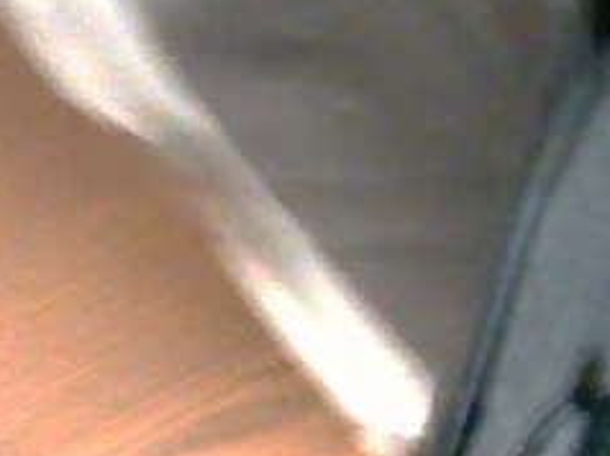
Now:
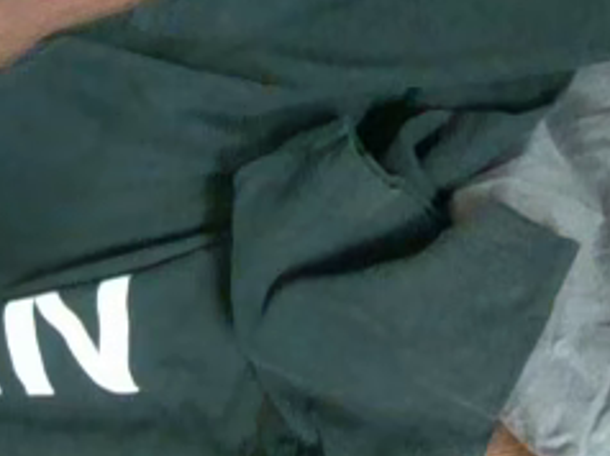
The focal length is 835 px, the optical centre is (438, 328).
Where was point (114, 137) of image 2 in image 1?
out of view
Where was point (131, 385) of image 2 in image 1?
out of view
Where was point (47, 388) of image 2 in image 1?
out of view
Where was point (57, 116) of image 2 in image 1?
out of view
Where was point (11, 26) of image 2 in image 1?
out of view
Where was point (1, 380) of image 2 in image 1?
out of view
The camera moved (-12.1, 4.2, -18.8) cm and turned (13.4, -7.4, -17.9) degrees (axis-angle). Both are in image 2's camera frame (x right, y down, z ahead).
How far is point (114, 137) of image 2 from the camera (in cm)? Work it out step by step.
In image 1: out of view, so can't triangulate
Estimated depth ≈ 45.5 cm
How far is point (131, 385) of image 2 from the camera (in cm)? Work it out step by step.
In image 1: out of view, so can't triangulate
Estimated depth ≈ 43.1 cm
